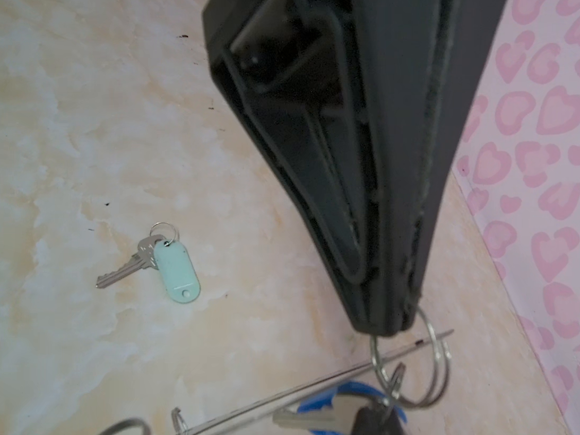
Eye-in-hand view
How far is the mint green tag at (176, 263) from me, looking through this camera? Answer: 0.295 metres, roughly.
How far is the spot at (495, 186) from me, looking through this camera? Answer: 0.557 metres, roughly.
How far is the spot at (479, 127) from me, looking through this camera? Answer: 0.596 metres, roughly.
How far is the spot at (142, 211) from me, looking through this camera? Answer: 0.308 metres, roughly.
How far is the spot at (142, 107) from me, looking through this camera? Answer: 0.361 metres, roughly.
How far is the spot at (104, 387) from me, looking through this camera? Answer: 0.239 metres, roughly.
